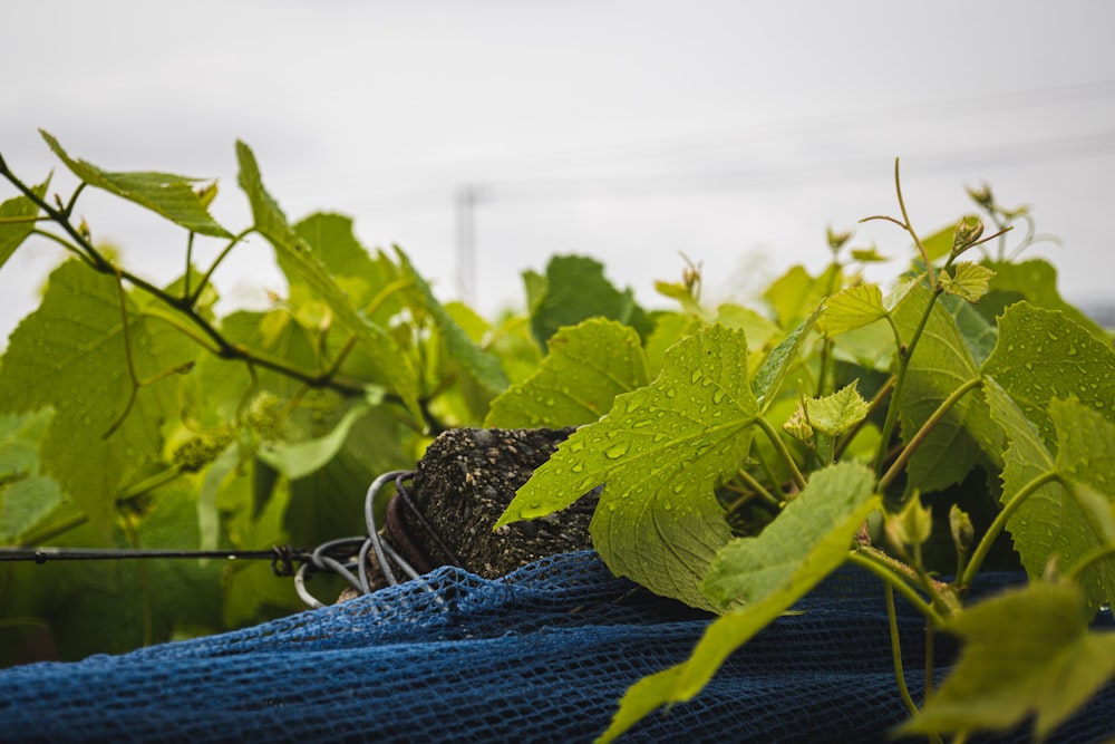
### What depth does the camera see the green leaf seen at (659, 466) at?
About 0.639 meters.

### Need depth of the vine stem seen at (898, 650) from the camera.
About 0.599 meters.

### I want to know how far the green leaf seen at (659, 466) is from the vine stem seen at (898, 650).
About 0.122 meters.

